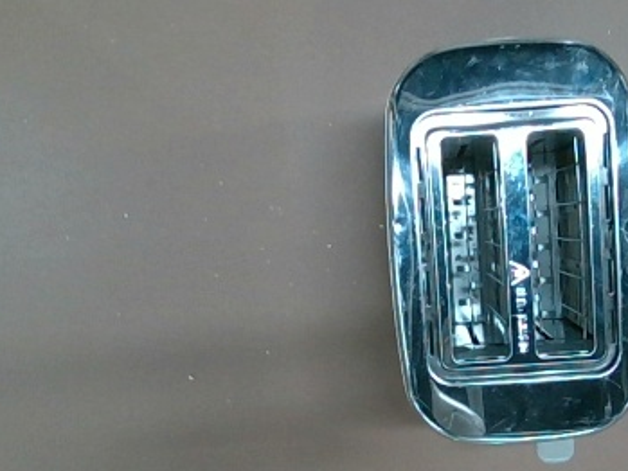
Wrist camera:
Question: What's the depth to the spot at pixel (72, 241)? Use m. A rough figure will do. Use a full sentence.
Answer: Looking through the camera, the spot at pixel (72, 241) is about 0.65 m away.

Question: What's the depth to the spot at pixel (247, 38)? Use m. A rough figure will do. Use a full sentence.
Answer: Looking through the camera, the spot at pixel (247, 38) is about 0.62 m away.

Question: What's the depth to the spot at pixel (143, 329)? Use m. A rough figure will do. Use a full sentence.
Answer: Looking through the camera, the spot at pixel (143, 329) is about 0.64 m away.

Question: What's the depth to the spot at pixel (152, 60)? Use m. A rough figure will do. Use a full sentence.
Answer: Looking through the camera, the spot at pixel (152, 60) is about 0.63 m away.

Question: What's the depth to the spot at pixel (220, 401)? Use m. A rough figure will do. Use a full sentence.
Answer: Looking through the camera, the spot at pixel (220, 401) is about 0.63 m away.

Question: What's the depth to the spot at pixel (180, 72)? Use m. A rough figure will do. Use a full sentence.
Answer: Looking through the camera, the spot at pixel (180, 72) is about 0.63 m away.

